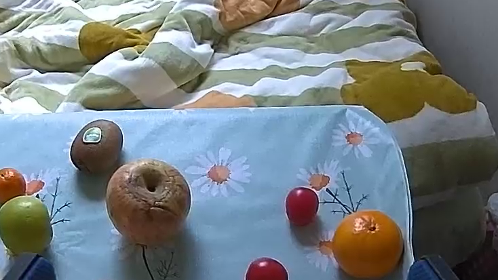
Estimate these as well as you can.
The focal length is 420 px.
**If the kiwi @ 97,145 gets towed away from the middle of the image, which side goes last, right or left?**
right

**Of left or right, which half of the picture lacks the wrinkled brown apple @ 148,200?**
right

